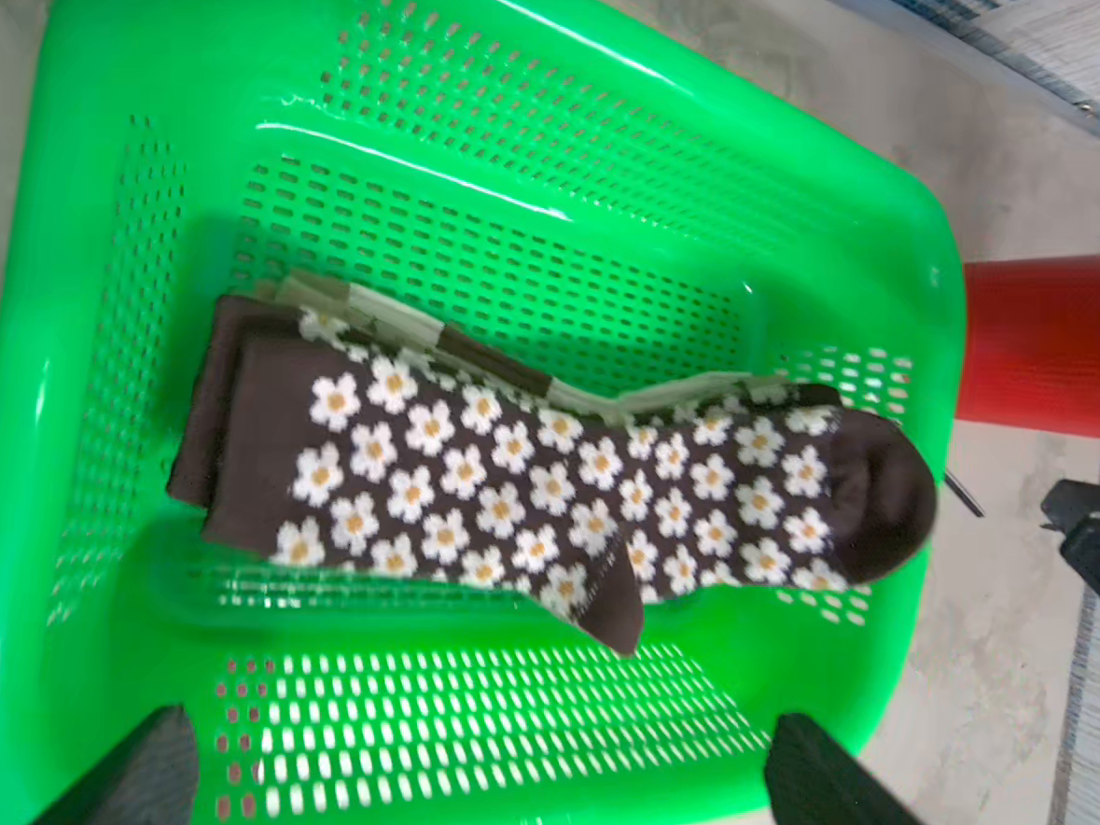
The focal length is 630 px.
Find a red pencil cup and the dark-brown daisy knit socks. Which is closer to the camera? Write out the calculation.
Red pencil cup: pixel (1089, 351), depth ≈ 35.1 cm
Dark-brown daisy knit socks: pixel (507, 487), depth ≈ 25.5 cm
Comparison: 25.5 < 35.1
Closer: dark-brown daisy knit socks
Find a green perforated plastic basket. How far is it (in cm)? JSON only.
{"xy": [12, 448], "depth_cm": 13.6}
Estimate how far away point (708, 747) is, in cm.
26.1
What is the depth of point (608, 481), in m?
0.27
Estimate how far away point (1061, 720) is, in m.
0.61
